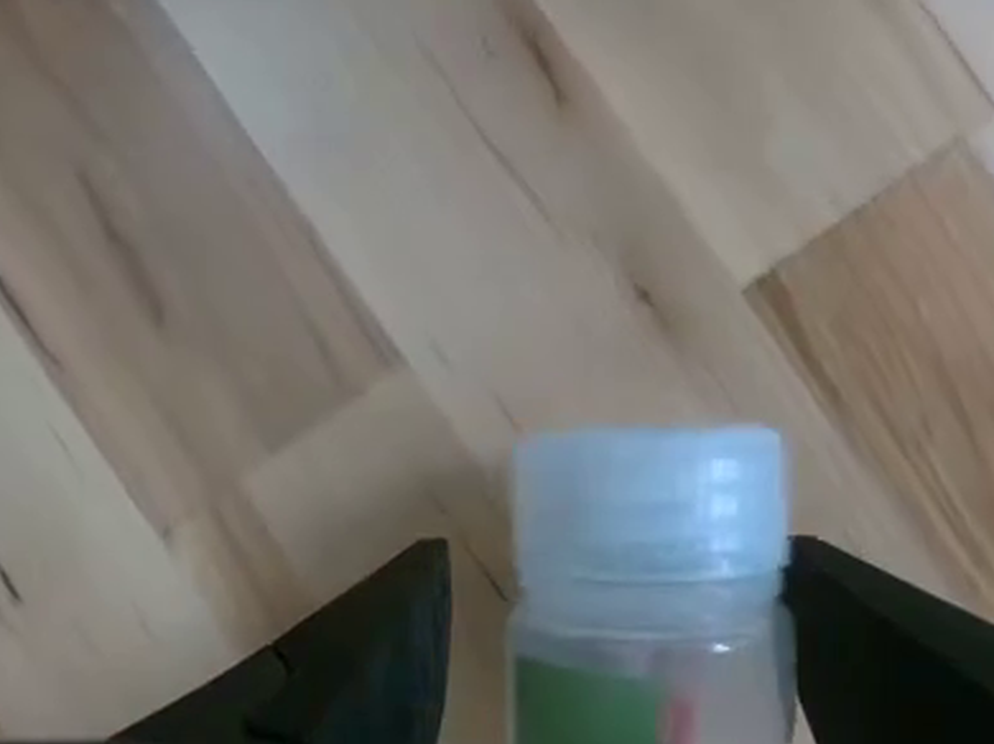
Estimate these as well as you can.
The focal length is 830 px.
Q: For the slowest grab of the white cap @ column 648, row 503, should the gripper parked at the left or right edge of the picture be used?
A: Left.
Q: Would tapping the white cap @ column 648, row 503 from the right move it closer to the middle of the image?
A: Yes.
